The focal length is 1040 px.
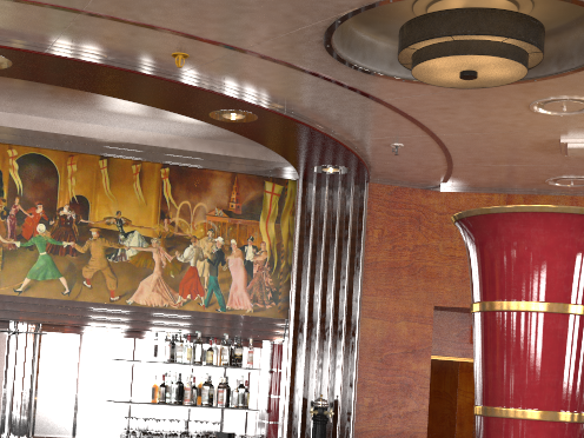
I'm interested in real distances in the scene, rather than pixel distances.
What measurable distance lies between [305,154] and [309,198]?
1.09m

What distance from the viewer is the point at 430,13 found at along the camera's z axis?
5840 mm

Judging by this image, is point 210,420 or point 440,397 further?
point 440,397

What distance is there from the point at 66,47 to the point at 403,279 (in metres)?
4.57

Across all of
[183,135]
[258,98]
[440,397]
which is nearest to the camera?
[258,98]

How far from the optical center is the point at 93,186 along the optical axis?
30.6 feet

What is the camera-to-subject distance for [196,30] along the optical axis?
6091mm

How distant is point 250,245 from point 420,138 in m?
2.16

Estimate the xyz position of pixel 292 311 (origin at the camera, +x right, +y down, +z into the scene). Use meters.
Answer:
(0.01, 0.86, 9.74)

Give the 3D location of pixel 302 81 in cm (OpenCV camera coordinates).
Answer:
(6, -90, 702)

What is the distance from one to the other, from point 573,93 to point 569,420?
16.7ft

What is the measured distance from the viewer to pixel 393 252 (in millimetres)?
9996

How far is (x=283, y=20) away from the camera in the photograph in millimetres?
5881

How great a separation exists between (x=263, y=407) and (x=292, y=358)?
0.59 meters

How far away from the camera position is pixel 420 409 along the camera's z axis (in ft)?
32.5

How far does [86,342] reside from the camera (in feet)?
30.6

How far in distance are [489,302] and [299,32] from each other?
156 inches

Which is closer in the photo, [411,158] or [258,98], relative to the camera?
[258,98]

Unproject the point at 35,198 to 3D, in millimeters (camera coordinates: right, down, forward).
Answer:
(-2257, -186, 9114)

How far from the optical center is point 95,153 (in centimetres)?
930

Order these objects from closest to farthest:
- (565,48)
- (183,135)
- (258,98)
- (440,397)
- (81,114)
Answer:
(565,48) < (258,98) < (81,114) < (183,135) < (440,397)

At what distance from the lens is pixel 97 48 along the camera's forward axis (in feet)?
21.4
